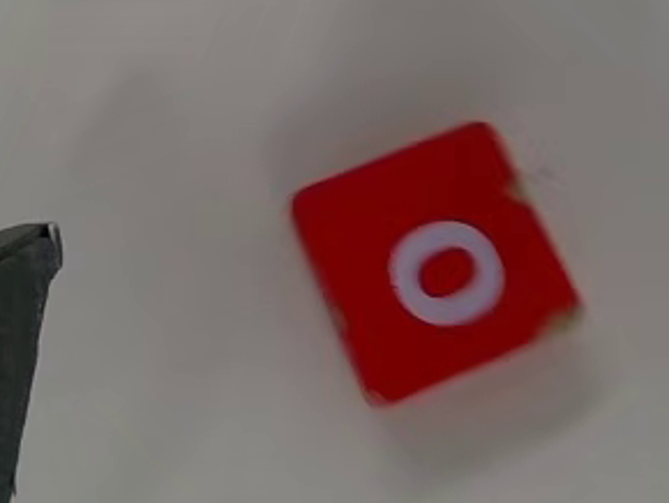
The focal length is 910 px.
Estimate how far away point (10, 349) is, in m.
0.088
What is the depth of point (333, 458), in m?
0.126
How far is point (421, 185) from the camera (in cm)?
12.7
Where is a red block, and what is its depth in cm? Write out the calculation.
Position in the image: (439, 268)
Edges: (391, 154), (479, 365)
Size in the image = sqrt((479 - 391)**2 + (365 - 154)**2) = 229 px
Real size ~ 3.1 cm
Distance from the camera = focal length * real size / size in the image = 910 * 3.1 / 229 = 12.3 cm
